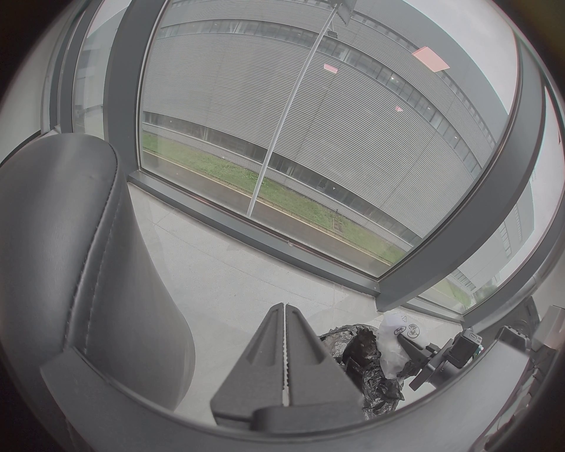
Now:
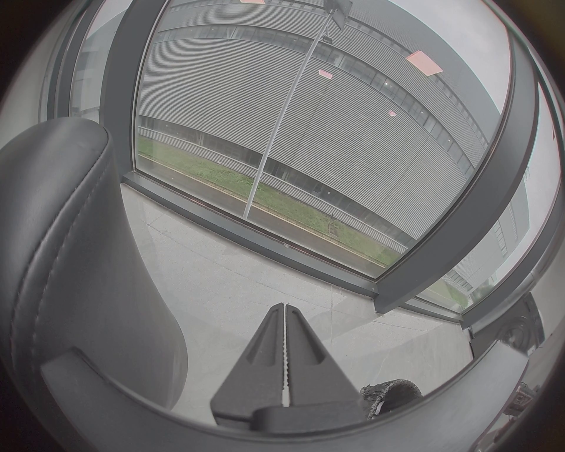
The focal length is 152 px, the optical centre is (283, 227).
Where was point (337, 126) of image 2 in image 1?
[343, 121]
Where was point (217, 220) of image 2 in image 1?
[222, 215]
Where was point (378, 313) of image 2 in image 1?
[379, 312]
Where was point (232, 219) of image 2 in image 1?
[236, 217]
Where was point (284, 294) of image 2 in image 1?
[287, 292]
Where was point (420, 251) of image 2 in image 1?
[425, 250]
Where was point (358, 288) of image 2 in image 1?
[360, 287]
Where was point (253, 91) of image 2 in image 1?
[257, 86]
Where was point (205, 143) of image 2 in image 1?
[209, 138]
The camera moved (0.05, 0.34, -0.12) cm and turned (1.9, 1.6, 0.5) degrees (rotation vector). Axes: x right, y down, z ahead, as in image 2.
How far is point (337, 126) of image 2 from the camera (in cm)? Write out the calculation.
Match in image 1: (343, 121)
Lens distortion: too large to triangulate
Depth ≈ 38.0 cm
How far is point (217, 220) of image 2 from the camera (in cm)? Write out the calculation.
Match in image 1: (222, 215)
Lens distortion: small
Corrected for the turn = (222, 215) rotated by (-1.9, -1.6, -0.5) degrees = (217, 221)
Shift in y = 221 − 220 = 1 px, too small to triangulate
Depth ≈ 58.4 cm
